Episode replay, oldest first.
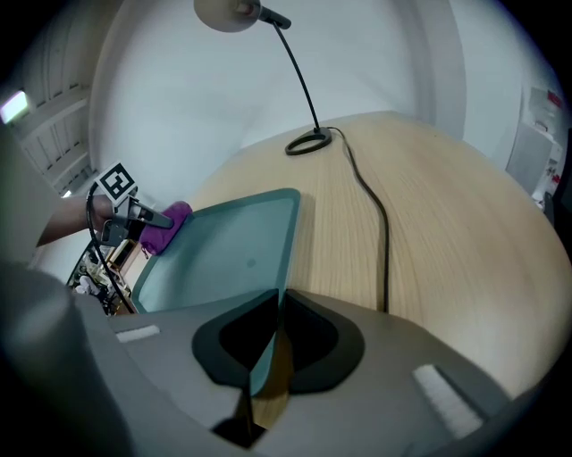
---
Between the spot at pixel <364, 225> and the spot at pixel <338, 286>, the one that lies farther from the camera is the spot at pixel <364, 225>.
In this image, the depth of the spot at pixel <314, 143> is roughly 35.0cm.
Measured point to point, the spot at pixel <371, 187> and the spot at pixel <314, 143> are 27.3cm apart.
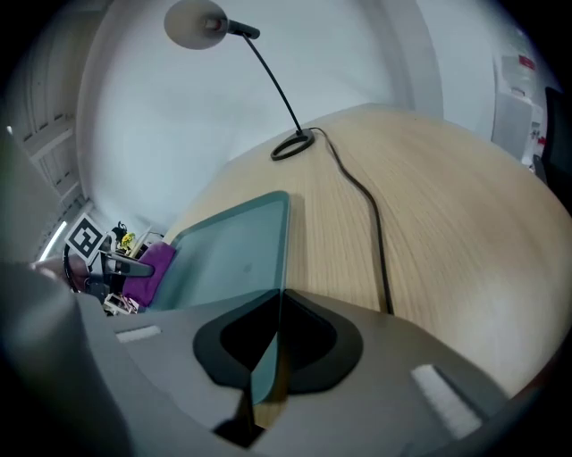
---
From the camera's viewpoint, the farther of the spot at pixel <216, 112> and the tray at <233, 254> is the spot at pixel <216, 112>.
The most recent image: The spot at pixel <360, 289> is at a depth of 7.9cm.
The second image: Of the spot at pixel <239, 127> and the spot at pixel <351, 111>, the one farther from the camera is the spot at pixel <239, 127>.
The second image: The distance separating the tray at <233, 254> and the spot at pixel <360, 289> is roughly 14.4cm.
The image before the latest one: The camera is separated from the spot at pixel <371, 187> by 15.6cm.
